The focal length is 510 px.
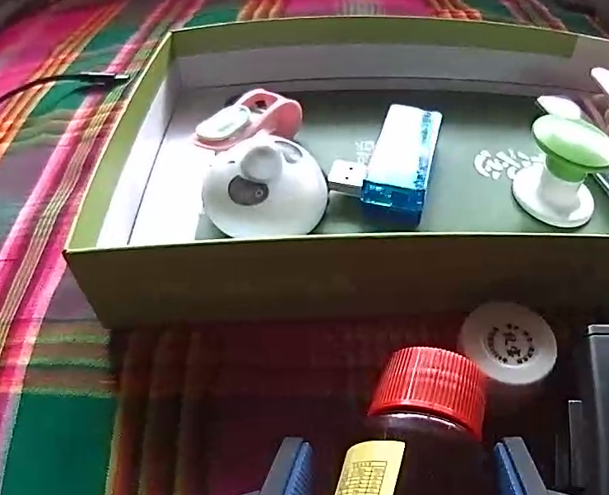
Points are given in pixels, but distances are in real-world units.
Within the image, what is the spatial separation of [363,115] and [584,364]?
149mm

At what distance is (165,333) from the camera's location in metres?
0.152

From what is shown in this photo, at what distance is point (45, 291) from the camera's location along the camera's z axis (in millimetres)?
168

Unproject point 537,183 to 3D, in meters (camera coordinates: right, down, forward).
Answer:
(0.091, -0.028, 0.185)

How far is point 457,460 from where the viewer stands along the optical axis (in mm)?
96

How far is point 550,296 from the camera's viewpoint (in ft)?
0.467

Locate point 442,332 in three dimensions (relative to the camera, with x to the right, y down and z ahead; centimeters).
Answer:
(4.1, 2.5, 14.6)

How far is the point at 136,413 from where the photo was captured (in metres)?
0.135

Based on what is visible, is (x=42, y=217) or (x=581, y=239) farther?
(x=42, y=217)

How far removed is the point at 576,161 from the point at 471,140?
0.203ft

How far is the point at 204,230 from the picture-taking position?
178mm

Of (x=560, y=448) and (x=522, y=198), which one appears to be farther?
(x=522, y=198)

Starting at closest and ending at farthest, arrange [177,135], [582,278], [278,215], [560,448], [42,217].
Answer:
[560,448] < [582,278] < [278,215] < [42,217] < [177,135]

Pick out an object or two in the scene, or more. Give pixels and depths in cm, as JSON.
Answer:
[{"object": "small white-lidded jar", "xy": [509, 343], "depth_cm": 12.2}, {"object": "red cap", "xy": [429, 386], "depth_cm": 10.6}, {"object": "green cardboard tray", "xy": [418, 277], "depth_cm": 13.5}]

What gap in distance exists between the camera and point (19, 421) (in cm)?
13.5

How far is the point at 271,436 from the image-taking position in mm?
128

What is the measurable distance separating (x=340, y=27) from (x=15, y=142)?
17.9 cm

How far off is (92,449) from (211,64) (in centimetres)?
18.4
